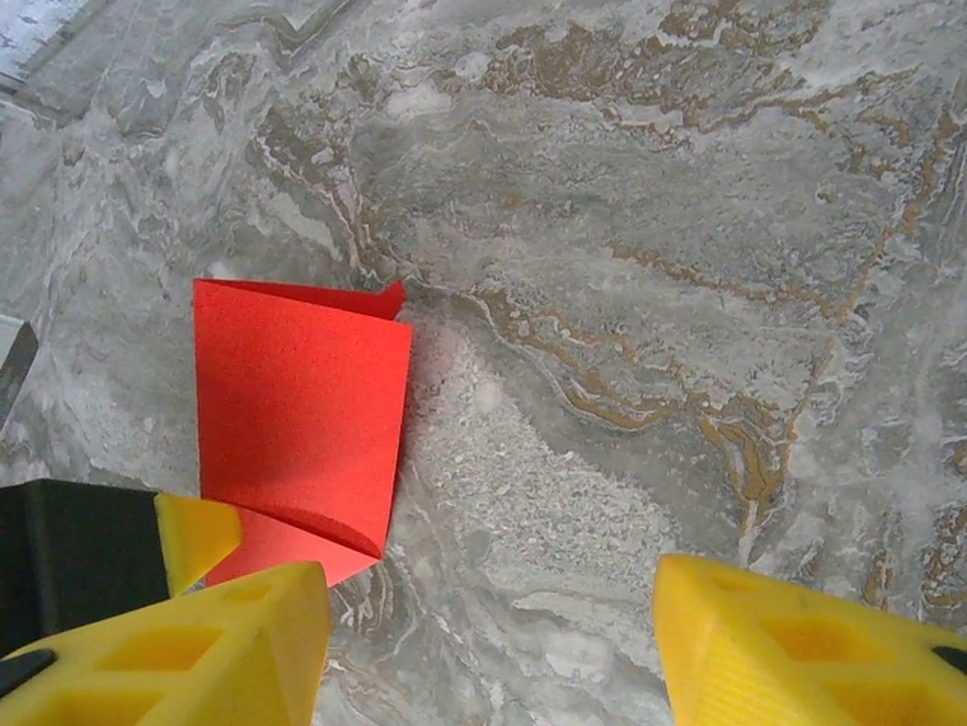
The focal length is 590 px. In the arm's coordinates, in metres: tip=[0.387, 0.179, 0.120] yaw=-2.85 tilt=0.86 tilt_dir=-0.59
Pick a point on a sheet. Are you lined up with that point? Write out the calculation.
Sheet: pixel (302, 416)
Spot straight below the gripper: (694, 530)
Error right in the picture ≈ -0.133 m
Error up in the picture ≈ 0.041 m
Picture right, in the arm's axes = (cos(yaw), sin(yaw)) = (cos(-2.85), sin(-2.85)) = (-0.958, -0.287)
Picture up, in the arm's axes = (-sin(yaw), cos(yaw)) = (0.287, -0.958)
Move = error right × picture right + error up × picture up = -0.133 × (-0.958, -0.287) + 0.041 × (0.287, -0.958) = (0.139, -0.001) m
New position = tip + move = (0.387, 0.179) + (0.139, -0.001) = (0.526, 0.178) m
Distance to move = √(0.139² + (-0.001)²) = 0.139 m
Lined up (within 0.02 m)? 0.139 ≥ 0.02, so no
